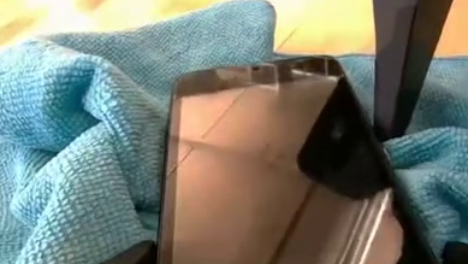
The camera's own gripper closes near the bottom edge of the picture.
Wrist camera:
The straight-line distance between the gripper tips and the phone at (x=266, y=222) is 0.015 m.
